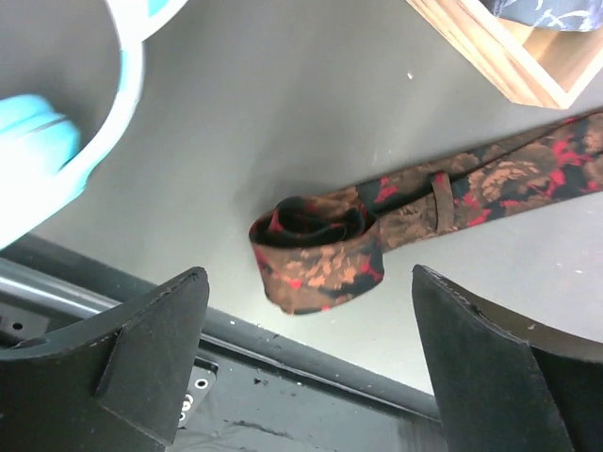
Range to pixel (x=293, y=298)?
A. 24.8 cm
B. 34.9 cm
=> A
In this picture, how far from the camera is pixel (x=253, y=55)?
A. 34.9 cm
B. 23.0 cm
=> B
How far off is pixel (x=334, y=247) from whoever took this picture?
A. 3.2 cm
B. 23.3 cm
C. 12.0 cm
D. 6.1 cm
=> B
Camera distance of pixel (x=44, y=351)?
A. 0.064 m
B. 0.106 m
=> A
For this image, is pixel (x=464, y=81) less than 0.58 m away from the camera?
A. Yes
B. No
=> A
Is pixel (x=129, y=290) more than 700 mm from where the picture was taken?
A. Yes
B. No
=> B
